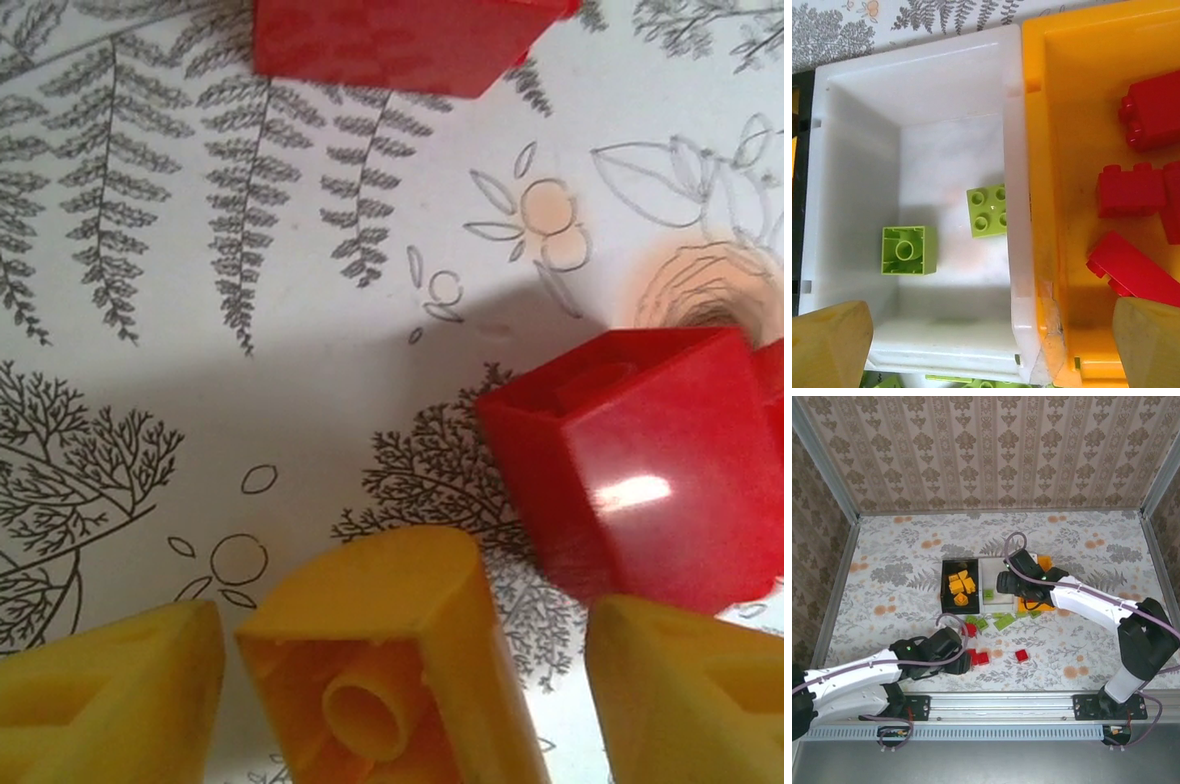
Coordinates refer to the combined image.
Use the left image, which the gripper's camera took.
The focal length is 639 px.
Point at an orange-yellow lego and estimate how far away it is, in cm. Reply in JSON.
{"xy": [372, 628], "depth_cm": 7.6}
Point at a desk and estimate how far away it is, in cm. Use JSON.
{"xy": [62, 245], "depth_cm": 9.6}
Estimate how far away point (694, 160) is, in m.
0.122
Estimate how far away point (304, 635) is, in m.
0.079
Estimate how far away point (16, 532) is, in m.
0.097
